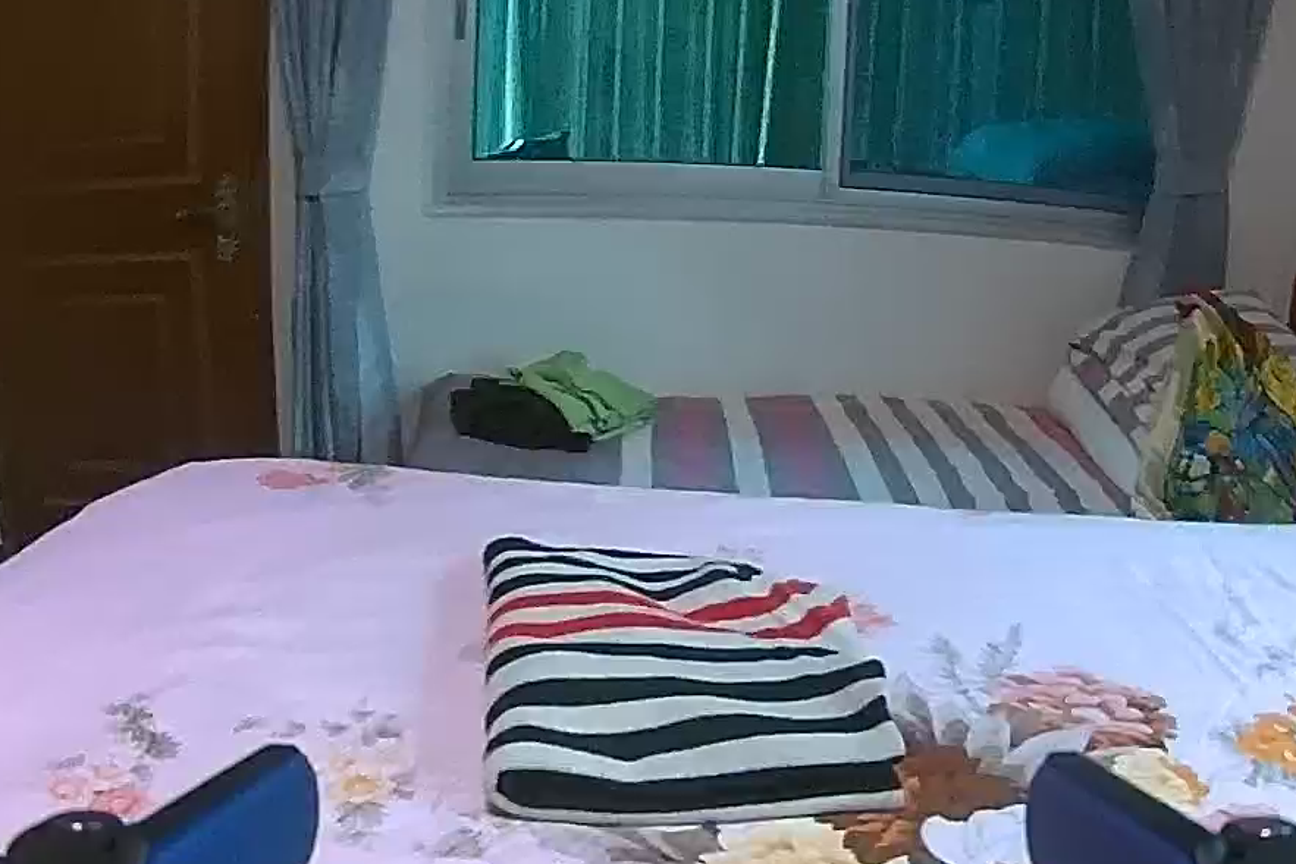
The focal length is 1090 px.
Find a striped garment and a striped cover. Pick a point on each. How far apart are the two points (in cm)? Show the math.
Striped garment: at (677, 690), depth ≈ 56.4 cm
Striped cover: at (853, 448), depth ≈ 198.6 cm
Offset in the image plane ≈ 37.7 cm
Depth offset = 198.6 − 56.4 = 142.2 cm
Straight-line distance = √(offset in the image plane² + depth offset²) = √(37.7² + 142.2²) = 147.1 cm
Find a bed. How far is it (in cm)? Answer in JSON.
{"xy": [148, 572], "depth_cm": 73.8}
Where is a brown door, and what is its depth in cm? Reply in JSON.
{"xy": [119, 118], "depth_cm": 199.1}
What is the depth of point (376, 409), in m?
2.101
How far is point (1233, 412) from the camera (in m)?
1.703
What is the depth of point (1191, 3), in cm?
197.2
